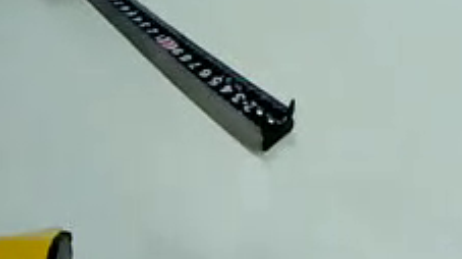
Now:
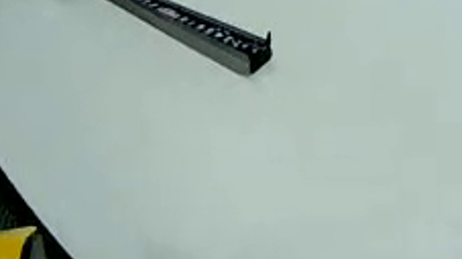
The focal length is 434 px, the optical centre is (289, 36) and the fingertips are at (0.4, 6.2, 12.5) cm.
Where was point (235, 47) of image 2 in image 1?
[245, 112]
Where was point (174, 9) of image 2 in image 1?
[176, 40]
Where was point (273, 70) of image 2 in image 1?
[291, 144]
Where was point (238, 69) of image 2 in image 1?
[248, 142]
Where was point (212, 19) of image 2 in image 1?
[222, 64]
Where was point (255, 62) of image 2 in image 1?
[270, 136]
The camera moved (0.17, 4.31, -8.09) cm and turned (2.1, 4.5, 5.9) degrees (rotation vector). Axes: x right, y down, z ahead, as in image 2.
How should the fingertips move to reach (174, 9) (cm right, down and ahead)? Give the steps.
Same point in image 1: (176, 40)
Lens distortion: small
With the camera's turn undone = (176, 40) rotated by (-2.1, -4.5, -5.9) degrees = (140, 70)
Disparity in y = 70 − 9 = 61 px
Pixels from centre = 70 − 36 = 34 px
Depth = (focal length × move down − pixels from centre × move ahead) / disparity = (434 × 4.31 − 34 × (-8.09)) / 61 = (1870.54 − (-275.06)) / 61 = 2145.6 / 61 = 35.2 cm
Right of the camera ≈ -9.6 cm
Down from the camera ≈ -2.3 cm
From the fingertips = (right, down, depth) − fingertips = (-9.6, -2.3, 35.2) − (0.4, 6.2, 12.5) = (-10.0, -8.5, 22.7) cm
Between the fingers? no
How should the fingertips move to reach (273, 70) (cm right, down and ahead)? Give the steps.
Same point in image 1: (291, 144)
Lens distortion: small
With the camera's turn undone = (291, 144) rotated by (-2.1, -4.5, -5.9) degrees = (269, 162)
Disparity in y = 162 − 70 = 92 px
Pixels from centre = 162 − 36 = 126 px
Depth = (focal length × move down − pixels from centre × move ahead) / disparity = (434 × 4.31 − 126 × (-8.09)) / 92 = (1870.54 − (-1019.34)) / 92 = 2889.88 / 92 = 31.4 cm
Right of the camera = (x − centre x) × depth / focal length = (273 − 289) × 31.4 / 434 = -1.2 cm
Down from the camera = (y − centre y) × depth / focal length = (70 − 36) × 31.4 / 434 = 2.5 cm
From the fingertips = (right, down, depth) − fingertips = (-1.2, 2.5, 31.4) − (0.4, 6.2, 12.5) = (-1.6, -3.7, 18.9) cm
Between the fingers? no
